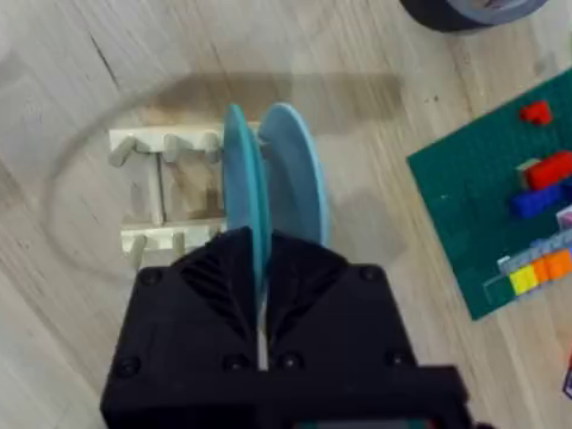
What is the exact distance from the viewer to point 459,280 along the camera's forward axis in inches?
14.57

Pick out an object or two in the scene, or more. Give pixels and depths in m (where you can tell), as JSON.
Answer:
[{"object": "paler blue plate", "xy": [297, 179], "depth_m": 0.227}, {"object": "small wooden dish rack", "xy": [156, 197], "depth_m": 0.291}, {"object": "round teal plate", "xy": [243, 179]}]

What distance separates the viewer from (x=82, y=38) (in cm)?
26.1

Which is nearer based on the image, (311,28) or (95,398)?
(311,28)

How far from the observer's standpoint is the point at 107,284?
12.26 inches

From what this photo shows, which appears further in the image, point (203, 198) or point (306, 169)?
point (203, 198)

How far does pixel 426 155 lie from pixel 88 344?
11.44 inches

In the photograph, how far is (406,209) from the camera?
0.342m

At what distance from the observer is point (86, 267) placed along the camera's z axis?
30.4 centimetres

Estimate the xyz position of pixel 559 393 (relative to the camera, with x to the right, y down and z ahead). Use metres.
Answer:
(0.259, 0.171, 0.434)

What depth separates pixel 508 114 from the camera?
334 mm

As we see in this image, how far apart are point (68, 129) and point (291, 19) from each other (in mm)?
162

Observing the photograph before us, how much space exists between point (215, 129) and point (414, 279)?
0.202 metres

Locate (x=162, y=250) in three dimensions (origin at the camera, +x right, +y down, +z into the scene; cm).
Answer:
(-9.0, 2.6, 31.1)

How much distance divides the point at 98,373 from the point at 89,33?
247 mm

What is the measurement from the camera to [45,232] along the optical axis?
291 mm

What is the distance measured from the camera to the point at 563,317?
1.333 ft

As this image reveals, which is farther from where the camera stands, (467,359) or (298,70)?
(467,359)
